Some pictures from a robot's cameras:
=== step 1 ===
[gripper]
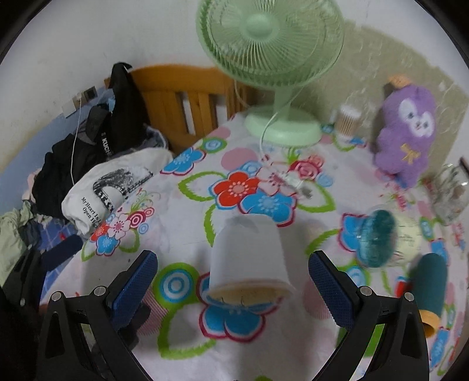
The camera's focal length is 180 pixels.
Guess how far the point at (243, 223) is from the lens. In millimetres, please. 152 mm
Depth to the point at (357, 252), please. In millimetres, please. 182 mm
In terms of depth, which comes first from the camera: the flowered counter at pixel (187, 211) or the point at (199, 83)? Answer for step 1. The flowered counter at pixel (187, 211)
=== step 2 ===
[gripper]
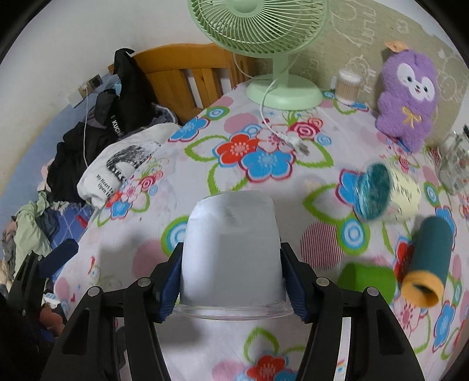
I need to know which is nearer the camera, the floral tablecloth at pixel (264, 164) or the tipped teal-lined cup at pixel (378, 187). The tipped teal-lined cup
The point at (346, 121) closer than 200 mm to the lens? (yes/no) No
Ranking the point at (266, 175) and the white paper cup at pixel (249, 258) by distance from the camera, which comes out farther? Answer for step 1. The point at (266, 175)
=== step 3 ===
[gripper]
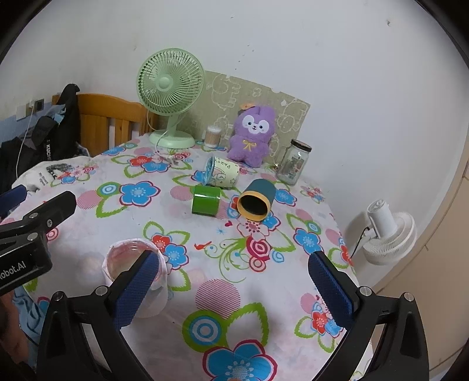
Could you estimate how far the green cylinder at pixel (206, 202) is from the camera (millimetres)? 312 mm
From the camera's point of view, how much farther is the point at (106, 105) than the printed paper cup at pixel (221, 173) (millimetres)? 219 mm
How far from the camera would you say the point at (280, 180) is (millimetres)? 583 mm
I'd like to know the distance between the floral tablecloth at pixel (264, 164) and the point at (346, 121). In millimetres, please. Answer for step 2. 209 mm
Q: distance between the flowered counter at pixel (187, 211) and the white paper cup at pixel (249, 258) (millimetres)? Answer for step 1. 135 mm
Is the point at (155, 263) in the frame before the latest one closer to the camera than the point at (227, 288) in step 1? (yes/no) No
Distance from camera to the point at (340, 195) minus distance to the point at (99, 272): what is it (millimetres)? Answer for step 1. 63 mm
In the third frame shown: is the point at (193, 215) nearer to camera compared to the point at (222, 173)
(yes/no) Yes
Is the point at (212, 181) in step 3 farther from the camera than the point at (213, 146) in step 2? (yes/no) Yes
